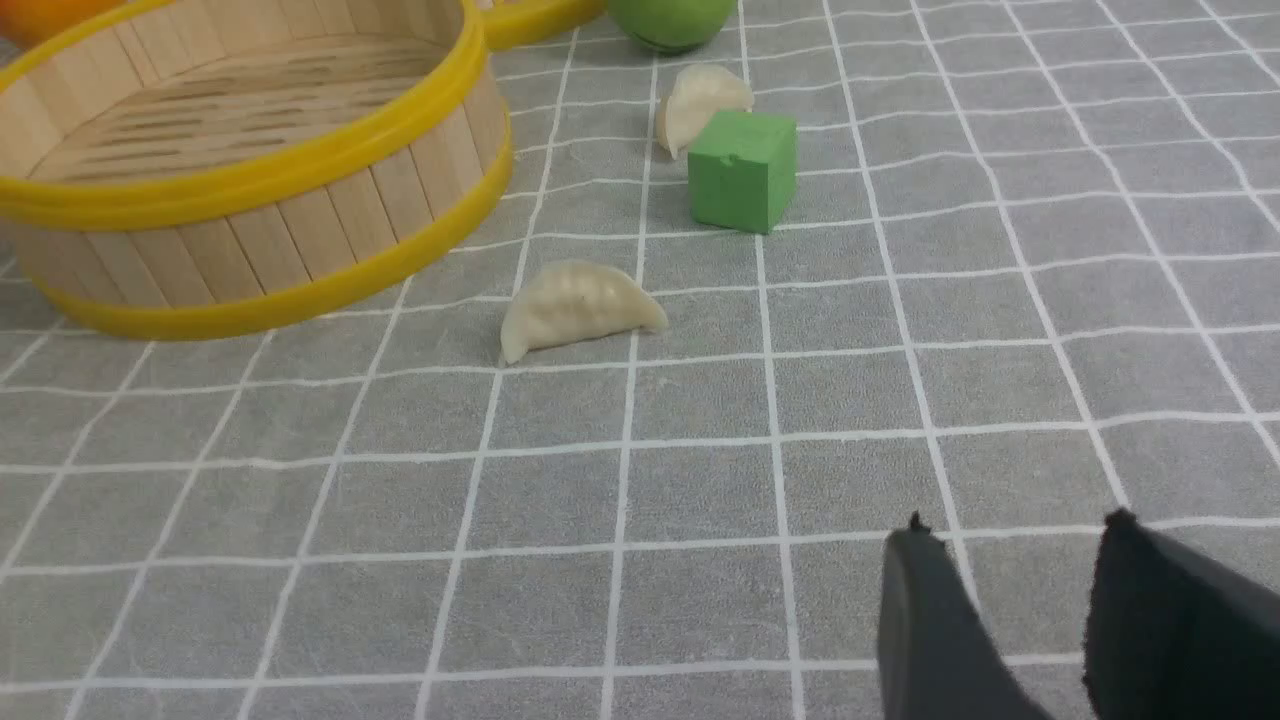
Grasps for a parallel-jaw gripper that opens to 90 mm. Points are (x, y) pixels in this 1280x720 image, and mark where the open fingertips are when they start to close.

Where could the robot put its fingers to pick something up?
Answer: [[682, 180], [811, 200]]

